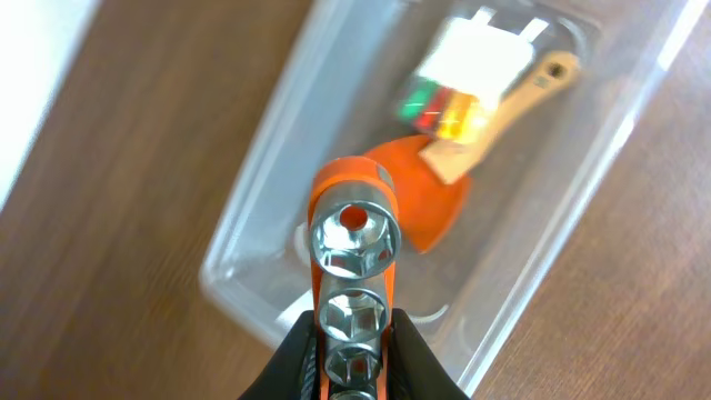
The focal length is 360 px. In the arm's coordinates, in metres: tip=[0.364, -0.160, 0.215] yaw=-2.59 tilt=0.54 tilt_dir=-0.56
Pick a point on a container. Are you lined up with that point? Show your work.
Container: at (464, 285)
Spot straight below the gripper: (353, 328)
Gap right in the picture ≈ 0.037 m
Gap up in the picture ≈ -0.032 m, ignoring height (the point only appears above the landing spot because of the viewpoint)
Picture right, in the arm's axes = (cos(yaw), sin(yaw)) = (cos(-2.59), sin(-2.59)) = (-0.852, -0.524)
Picture up, in the arm's axes = (-sin(yaw), cos(yaw)) = (0.524, -0.852)
Move = gap right × picture right + gap up × picture up = 0.037 × (-0.852, -0.524) + (-0.032) × (0.524, -0.852) = (-0.048, 0.008) m
New position = tip + move = (0.364, -0.160) + (-0.048, 0.008) = (0.316, -0.152) m
Length of the move = √((-0.048)² + 0.008²) = 0.049 m
Lined up (within 0.02 m)? 0.049 ≥ 0.02, so no
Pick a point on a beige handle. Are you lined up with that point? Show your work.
Beige handle: at (450, 157)
Spot straight below the gripper: (353, 328)
Gap right in the picture ≈ 0.023 m
Gap up in the picture ≈ 0.072 m
Picture right, in the arm's axes = (cos(yaw), sin(yaw)) = (cos(-2.59), sin(-2.59)) = (-0.852, -0.524)
Picture up, in the arm's axes = (-sin(yaw), cos(yaw)) = (0.524, -0.852)
Move = gap right × picture right + gap up × picture up = 0.023 × (-0.852, -0.524) + 0.072 × (0.524, -0.852) = (0.018, -0.073) m
New position = tip + move = (0.364, -0.160) + (0.018, -0.073) = (0.382, -0.233) m
Length of the move = √(0.018² + (-0.073)²) = 0.075 m
Lined up (within 0.02 m)? 0.075 ≥ 0.02, so no
